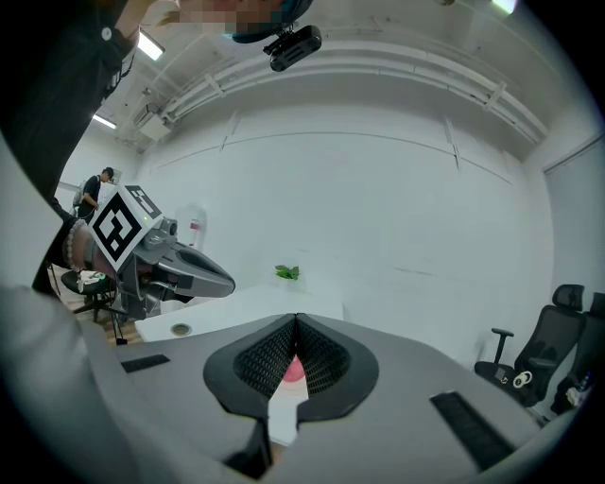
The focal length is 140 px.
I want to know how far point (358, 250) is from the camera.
929 mm.
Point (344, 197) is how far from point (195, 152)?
2033 mm.
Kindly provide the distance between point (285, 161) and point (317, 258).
849 mm.
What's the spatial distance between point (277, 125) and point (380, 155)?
1013 mm.
